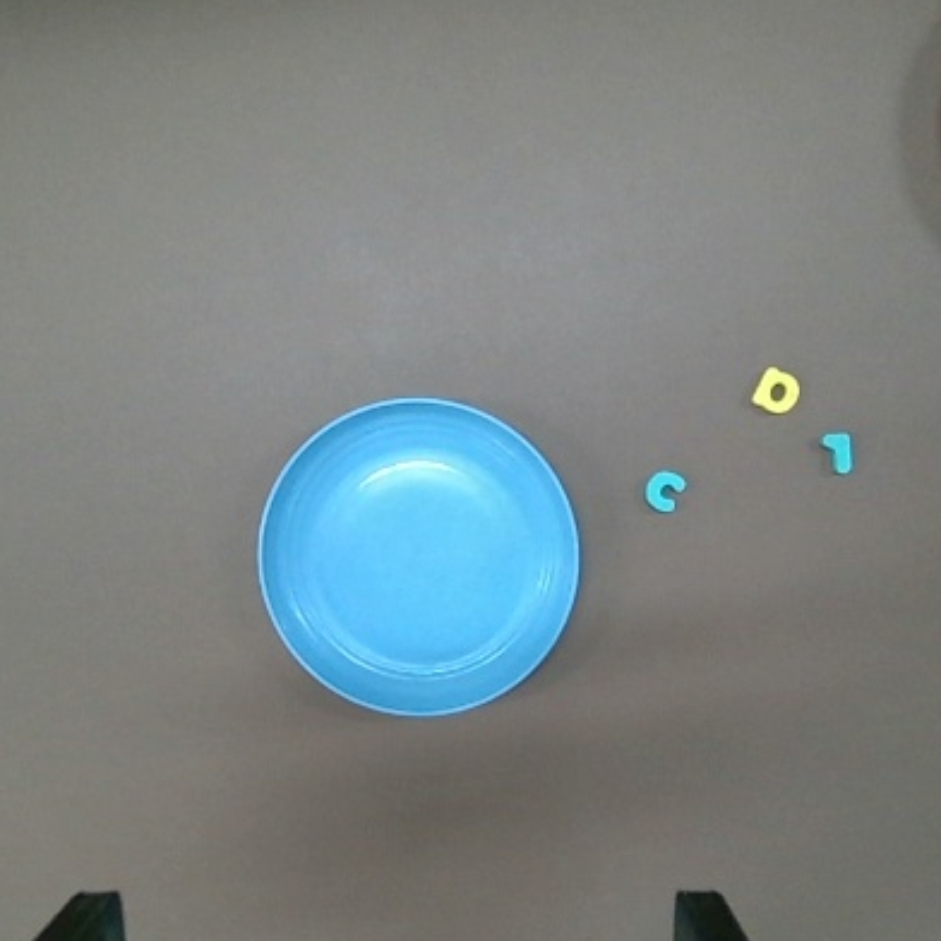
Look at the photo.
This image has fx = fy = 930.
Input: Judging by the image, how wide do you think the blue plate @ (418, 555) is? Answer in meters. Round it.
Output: 0.20 meters
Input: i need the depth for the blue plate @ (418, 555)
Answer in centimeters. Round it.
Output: 59 centimeters
